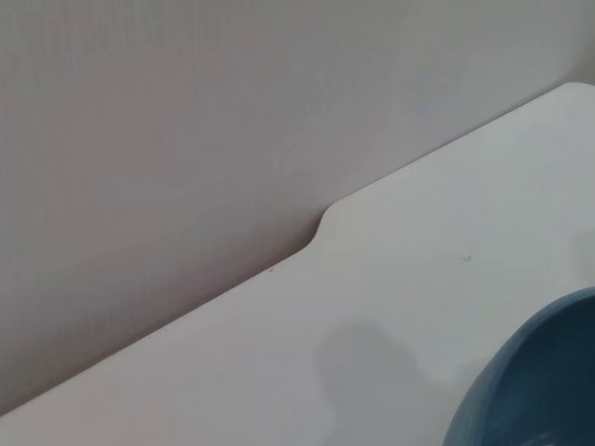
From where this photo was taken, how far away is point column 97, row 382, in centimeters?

31.7 centimeters, roughly.

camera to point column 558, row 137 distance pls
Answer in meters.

Somewhere near 0.545 meters.

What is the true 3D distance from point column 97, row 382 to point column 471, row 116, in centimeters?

37.6 centimeters or so.

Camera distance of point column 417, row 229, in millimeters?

Close to 433 millimeters.

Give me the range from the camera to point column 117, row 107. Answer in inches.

Roughly 10.7 inches.

